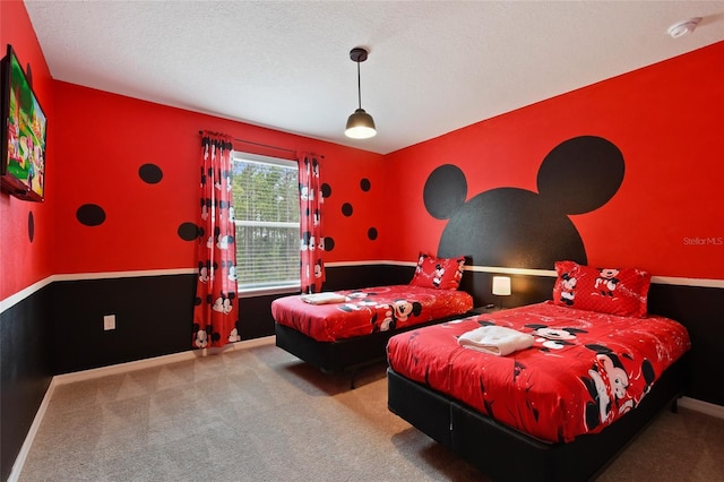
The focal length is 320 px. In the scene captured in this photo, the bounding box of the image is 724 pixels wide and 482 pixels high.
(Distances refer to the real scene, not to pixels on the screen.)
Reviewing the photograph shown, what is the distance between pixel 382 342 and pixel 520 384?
5.45 feet

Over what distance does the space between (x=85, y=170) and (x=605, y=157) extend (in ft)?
15.6

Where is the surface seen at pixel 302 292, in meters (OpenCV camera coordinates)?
(-0.79, 0.68, 4.30)

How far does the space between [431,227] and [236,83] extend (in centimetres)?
291

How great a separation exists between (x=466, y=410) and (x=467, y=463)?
1.20ft

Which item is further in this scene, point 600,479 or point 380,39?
point 380,39

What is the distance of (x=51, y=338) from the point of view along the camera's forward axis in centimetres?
280

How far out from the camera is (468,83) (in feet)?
9.75

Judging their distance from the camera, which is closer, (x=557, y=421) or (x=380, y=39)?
(x=557, y=421)

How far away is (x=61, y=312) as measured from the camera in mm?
2889

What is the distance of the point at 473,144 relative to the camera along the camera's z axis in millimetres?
4000

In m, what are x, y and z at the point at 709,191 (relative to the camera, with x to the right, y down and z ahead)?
(2.56, -0.36, 2.39)

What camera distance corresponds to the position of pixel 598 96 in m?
2.94

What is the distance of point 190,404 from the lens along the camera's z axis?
253 centimetres

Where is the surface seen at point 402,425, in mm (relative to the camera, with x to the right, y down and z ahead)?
(274, 1260, 2213)

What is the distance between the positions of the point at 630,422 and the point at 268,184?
4.00 m

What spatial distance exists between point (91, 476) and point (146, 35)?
9.07ft

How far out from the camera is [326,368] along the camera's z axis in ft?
8.98

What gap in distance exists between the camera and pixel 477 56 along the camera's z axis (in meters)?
2.54

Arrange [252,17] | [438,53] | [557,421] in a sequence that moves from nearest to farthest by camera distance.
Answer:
[557,421] → [252,17] → [438,53]

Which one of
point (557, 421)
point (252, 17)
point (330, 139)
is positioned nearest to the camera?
point (557, 421)

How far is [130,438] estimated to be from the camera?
2.09m

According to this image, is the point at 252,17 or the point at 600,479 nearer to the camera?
the point at 600,479
